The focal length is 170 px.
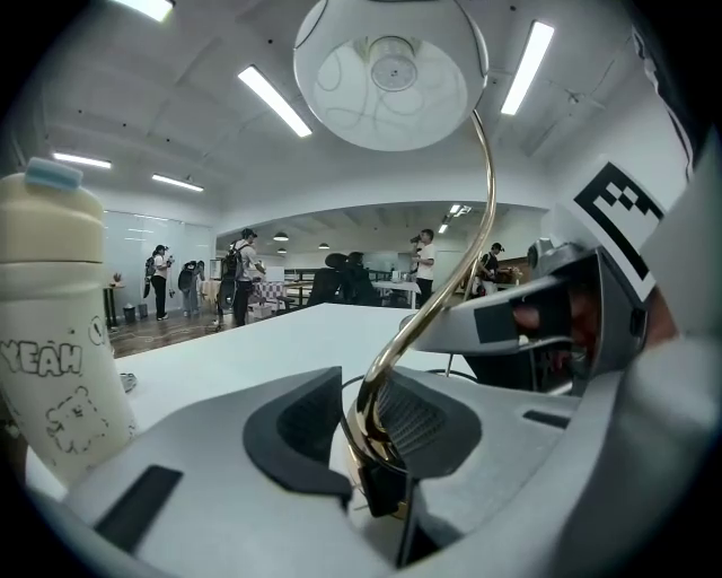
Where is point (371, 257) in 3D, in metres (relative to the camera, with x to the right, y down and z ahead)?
(0.358, -0.889, 5.175)

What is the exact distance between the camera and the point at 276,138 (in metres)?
2.45

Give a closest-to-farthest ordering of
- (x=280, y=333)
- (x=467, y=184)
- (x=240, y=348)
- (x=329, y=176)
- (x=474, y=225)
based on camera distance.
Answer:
(x=240, y=348)
(x=280, y=333)
(x=467, y=184)
(x=329, y=176)
(x=474, y=225)

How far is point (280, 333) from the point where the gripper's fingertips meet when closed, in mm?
363

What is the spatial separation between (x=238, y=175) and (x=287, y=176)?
1545mm

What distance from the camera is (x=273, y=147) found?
8.797 feet

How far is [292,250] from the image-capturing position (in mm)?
5633

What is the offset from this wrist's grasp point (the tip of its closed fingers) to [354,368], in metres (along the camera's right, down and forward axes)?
(-0.017, 0.085, 0.162)

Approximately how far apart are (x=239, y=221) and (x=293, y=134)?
259.5 cm

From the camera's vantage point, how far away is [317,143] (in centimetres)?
272.6

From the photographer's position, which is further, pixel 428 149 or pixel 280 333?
pixel 428 149

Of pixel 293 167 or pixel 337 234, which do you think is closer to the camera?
pixel 293 167

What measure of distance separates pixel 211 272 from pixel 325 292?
138.54 inches

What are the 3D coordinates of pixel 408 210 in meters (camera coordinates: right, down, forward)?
(1.444, -2.257, 4.689)

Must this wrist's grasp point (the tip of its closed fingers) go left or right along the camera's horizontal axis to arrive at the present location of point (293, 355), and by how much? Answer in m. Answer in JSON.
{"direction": "left", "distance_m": 0.134}

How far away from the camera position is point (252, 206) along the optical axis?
3609 mm

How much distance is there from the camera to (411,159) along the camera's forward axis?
8.210ft

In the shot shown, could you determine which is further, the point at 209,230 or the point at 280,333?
the point at 209,230

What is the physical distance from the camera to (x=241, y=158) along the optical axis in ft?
9.20

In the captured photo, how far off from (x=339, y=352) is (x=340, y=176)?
11.291 ft

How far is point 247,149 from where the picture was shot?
258.4cm

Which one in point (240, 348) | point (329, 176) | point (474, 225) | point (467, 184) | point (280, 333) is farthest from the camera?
point (474, 225)

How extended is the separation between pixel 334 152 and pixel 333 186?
2.446 ft

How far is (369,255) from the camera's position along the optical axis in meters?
5.18

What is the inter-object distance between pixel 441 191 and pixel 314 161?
2570 mm

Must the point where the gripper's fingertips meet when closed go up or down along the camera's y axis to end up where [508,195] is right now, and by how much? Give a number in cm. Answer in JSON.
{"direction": "up", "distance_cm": 156.0}

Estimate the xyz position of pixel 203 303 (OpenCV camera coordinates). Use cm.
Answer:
(-370.0, 38.7, 319.6)
